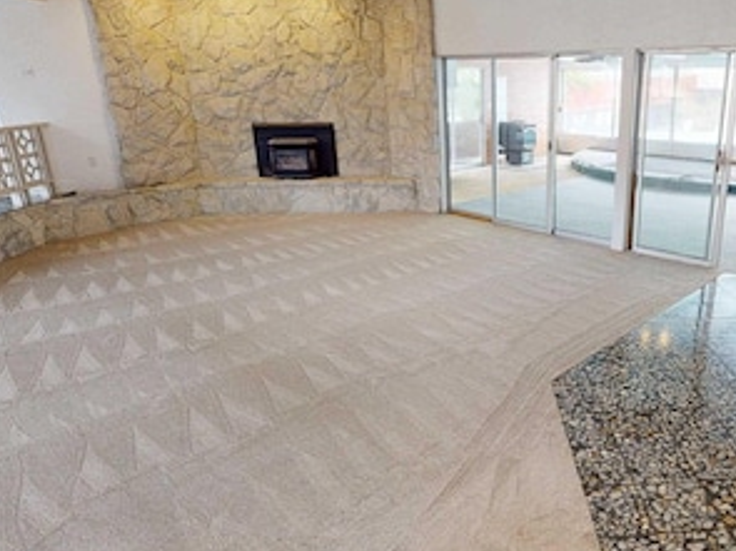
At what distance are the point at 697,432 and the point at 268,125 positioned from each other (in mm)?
6279

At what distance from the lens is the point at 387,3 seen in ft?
21.5

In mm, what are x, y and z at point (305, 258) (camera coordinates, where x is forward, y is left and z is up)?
(5699, 488, 167)

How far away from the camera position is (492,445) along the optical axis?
8.59 feet

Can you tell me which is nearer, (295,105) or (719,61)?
(719,61)

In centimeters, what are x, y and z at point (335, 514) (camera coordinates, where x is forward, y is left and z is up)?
(237, 9, -93)

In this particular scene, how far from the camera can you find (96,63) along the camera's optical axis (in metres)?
6.99

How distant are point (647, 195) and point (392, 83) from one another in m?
3.23

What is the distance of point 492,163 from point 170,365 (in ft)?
13.1

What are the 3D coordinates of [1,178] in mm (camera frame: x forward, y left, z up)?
(6588, 3334, 943)

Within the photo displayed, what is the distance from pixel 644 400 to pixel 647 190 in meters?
3.21

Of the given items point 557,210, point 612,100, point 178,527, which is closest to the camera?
point 178,527

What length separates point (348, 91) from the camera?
7155mm

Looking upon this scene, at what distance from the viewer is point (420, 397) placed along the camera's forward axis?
10.1 feet

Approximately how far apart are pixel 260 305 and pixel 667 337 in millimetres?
2875

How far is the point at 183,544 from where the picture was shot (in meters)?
2.36

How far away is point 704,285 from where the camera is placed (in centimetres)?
411

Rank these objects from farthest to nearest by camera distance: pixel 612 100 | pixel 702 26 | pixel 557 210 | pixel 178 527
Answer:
pixel 557 210
pixel 612 100
pixel 702 26
pixel 178 527

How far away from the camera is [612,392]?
2833 millimetres

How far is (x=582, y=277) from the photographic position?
457 cm

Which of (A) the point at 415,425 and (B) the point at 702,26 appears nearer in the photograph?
(A) the point at 415,425

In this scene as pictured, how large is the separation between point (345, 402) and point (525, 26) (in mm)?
4115

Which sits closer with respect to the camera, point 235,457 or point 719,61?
point 235,457
